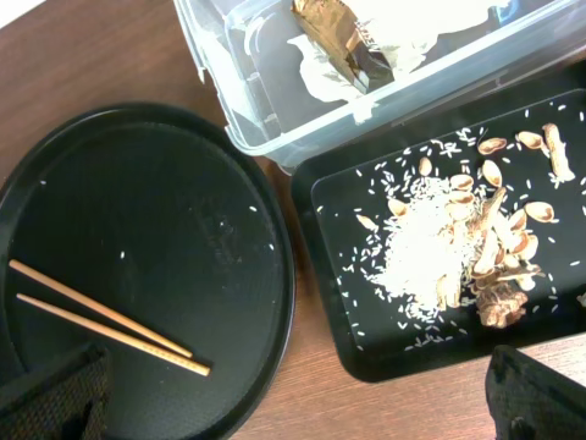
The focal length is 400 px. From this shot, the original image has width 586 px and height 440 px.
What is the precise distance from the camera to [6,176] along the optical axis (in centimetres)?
46.8

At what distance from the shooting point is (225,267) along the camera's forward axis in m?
0.384

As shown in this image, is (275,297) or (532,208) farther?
(275,297)

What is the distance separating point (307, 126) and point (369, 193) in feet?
0.370

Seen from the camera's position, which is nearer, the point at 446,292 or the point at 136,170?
the point at 446,292

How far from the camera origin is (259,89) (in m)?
0.388

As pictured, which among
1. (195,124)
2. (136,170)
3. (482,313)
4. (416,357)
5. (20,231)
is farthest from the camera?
(20,231)

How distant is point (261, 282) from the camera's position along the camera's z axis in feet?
1.223

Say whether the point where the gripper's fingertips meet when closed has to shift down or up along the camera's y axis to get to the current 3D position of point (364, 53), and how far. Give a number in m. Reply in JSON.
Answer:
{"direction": "up", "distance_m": 0.158}

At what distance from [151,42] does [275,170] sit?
0.681 feet

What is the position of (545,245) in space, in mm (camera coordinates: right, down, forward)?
(202, 20, 314)

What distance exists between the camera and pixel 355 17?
1.043ft

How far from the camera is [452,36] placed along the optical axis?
0.341 meters

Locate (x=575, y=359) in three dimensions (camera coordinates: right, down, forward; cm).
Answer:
(22.0, 10.9, 30.4)

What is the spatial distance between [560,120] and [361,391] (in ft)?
0.926

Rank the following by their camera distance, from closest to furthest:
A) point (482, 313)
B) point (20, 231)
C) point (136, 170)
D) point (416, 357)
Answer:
point (482, 313) → point (416, 357) → point (136, 170) → point (20, 231)

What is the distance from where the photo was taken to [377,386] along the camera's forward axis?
0.342 m

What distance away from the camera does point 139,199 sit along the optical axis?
0.414m

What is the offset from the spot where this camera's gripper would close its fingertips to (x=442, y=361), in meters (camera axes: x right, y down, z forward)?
(0.116, 0.075, 0.212)

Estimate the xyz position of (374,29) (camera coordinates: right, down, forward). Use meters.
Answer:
(0.073, -0.170, 0.352)

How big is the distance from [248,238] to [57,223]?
0.225m

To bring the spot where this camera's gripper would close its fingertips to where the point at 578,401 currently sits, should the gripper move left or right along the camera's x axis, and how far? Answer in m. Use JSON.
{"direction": "right", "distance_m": 0.047}

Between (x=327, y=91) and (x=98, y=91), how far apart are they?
26.7cm

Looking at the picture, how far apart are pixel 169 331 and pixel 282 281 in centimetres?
12.8

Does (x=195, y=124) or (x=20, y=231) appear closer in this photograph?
(x=195, y=124)

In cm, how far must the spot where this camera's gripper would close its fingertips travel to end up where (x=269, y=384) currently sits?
27.3

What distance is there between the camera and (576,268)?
12.10 inches
